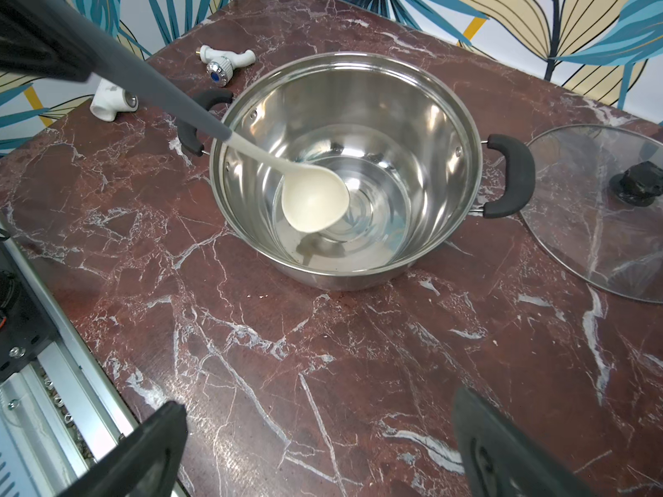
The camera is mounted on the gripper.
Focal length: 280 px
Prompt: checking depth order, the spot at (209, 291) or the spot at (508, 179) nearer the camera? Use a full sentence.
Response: In the depth comparison of the spot at (209, 291) and the spot at (508, 179), the closer one is the spot at (508, 179).

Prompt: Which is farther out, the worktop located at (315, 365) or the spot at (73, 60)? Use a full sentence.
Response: Seen from the camera, of the worktop located at (315, 365) and the spot at (73, 60) the further one is the worktop located at (315, 365).

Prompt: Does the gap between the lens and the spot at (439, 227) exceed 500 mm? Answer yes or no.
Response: No.

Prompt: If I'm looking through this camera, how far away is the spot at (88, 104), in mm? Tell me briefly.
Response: The depth of the spot at (88, 104) is 479 mm.

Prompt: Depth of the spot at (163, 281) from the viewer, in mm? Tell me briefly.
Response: The depth of the spot at (163, 281) is 344 mm.

